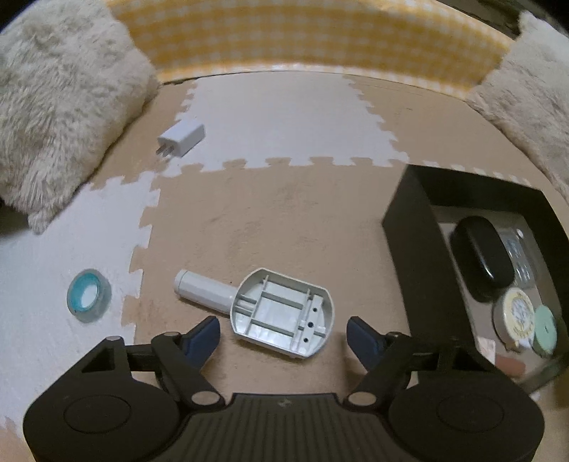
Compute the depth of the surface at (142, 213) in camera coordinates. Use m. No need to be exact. Close to 0.23 m.
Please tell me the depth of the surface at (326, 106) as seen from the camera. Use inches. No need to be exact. It's 13 in away.
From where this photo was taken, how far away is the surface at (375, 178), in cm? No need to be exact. Depth: 26 cm.
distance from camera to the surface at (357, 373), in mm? 164 mm.
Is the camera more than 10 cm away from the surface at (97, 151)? yes
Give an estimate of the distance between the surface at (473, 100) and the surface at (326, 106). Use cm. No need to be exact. Looks like 41 cm.
